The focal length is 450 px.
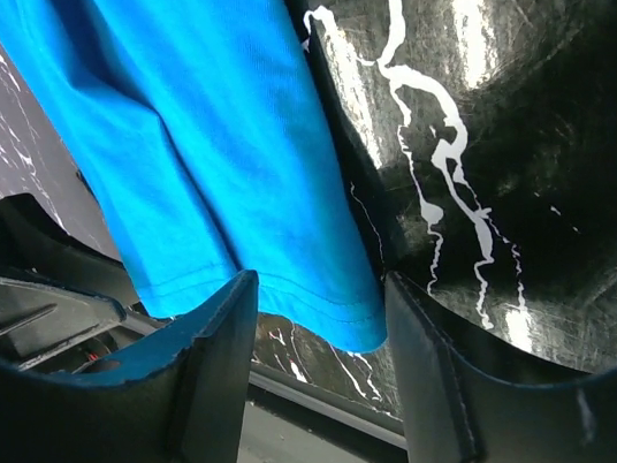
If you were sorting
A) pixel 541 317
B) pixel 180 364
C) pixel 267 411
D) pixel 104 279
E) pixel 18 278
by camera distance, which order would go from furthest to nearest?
pixel 104 279 > pixel 267 411 > pixel 18 278 > pixel 541 317 > pixel 180 364

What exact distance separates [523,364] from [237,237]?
128mm

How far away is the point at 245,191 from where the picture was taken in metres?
0.160

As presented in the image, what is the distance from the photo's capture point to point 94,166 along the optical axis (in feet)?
0.728

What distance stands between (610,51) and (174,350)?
9.8cm

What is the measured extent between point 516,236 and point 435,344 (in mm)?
44

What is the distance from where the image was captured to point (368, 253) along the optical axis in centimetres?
15.2

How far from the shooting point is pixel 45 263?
12.02 inches

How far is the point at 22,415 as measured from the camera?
0.133ft

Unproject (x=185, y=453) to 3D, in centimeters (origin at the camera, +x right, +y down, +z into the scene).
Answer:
(-2.0, 3.6, 7.4)

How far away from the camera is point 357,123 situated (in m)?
0.127

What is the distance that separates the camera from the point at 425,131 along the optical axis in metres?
0.114

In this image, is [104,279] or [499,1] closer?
[499,1]

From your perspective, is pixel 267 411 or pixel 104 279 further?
pixel 104 279

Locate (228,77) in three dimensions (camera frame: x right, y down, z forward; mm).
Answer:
(-24, -46, 136)

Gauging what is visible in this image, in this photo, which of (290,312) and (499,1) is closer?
(499,1)

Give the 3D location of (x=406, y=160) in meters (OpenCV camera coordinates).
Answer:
(0.027, -0.019, 0.123)

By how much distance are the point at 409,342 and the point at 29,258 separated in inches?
11.41

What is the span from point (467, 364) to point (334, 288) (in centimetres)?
7.8

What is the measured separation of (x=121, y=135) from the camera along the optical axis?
0.189 meters

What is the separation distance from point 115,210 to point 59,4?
0.103 m

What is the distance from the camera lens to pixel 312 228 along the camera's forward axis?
0.144 metres

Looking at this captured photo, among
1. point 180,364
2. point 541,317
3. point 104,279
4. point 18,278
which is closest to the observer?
point 180,364
